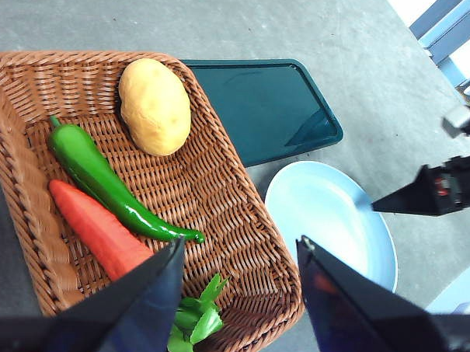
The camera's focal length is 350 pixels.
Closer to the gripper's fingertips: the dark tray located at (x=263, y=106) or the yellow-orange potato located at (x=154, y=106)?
The yellow-orange potato

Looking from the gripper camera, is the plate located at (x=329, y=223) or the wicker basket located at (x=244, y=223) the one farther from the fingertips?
The plate

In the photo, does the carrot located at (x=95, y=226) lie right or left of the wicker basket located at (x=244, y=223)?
Left

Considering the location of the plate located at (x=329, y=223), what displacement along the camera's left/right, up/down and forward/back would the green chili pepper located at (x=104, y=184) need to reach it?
Right by 22.9 cm, down by 5.5 cm, forward by 16.7 cm

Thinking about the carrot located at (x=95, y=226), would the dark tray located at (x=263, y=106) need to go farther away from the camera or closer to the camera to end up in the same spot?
Closer

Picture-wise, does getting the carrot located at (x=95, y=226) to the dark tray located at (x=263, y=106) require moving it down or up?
Up

